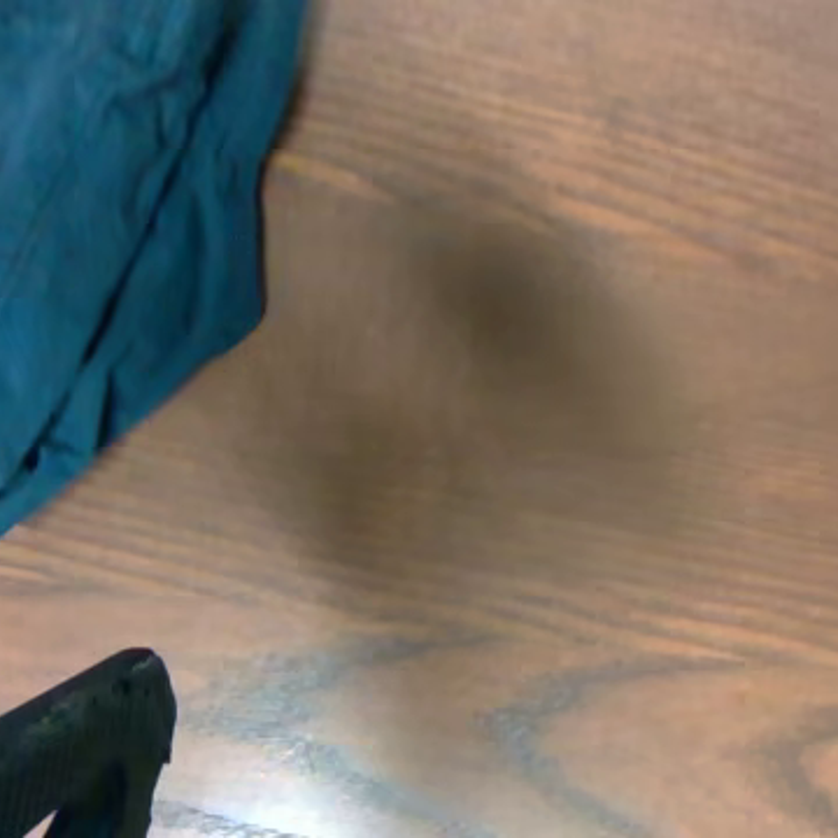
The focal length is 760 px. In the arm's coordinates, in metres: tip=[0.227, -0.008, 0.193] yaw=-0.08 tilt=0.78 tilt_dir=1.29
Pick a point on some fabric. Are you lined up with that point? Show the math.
Fabric: pixel (26, 138)
Where the gripper would land if lowered vertically: (422, 665)
Error right in the image: about -0.146 m
Error up in the image: about 0.171 m
Image right, in the arm's axes = (cos(yaw), sin(yaw)) = (cos(-0.08), sin(-0.08)) = (0.997, -0.080)
Image up, in the arm's axes = (-sin(yaw), cos(yaw)) = (0.080, 0.997)
Move = error right * image right + error up * image up = -0.146 * (0.997, -0.080) + 0.171 * (0.080, 0.997) = (-0.132, 0.182) m
Goal = tip + move = (0.227, -0.008) + (-0.132, 0.182) = (0.095, 0.174) m
Length of the move = sqrt((-0.132)^2 + 0.182^2) = 0.225 m
Lined up (within 0.02 m)? 0.225 >= 0.02, so no
